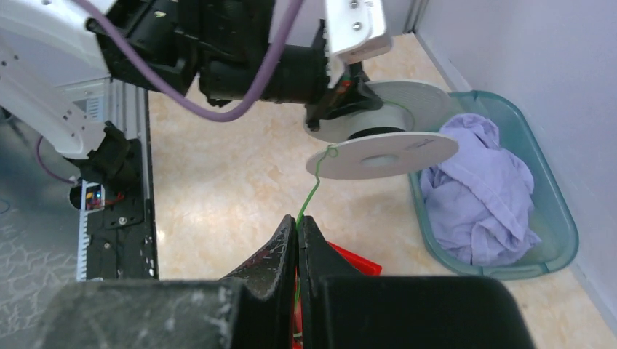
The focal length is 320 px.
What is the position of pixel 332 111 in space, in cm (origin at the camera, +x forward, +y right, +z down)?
(35.9, 2.7, -7.4)

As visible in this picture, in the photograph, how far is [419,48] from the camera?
2.693 ft

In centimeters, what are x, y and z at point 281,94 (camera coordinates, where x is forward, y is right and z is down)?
(30.3, -2.6, -7.9)

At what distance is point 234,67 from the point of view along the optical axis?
0.274m

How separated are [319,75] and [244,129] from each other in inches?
16.66

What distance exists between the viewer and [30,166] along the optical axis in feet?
2.110

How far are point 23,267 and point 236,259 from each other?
1.224ft

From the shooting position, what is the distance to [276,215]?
60.1 centimetres

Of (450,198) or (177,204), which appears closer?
(450,198)

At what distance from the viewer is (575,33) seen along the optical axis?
0.490 metres

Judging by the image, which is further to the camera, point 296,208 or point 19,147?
point 19,147

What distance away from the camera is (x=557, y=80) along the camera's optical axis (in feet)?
1.759

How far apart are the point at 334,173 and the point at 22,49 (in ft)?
2.372

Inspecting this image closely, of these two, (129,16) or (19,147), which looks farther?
(19,147)

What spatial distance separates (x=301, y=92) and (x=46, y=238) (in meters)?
0.579

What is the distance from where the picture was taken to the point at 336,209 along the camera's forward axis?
0.606 m

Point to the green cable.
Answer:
(311, 193)

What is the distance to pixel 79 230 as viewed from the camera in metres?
0.580
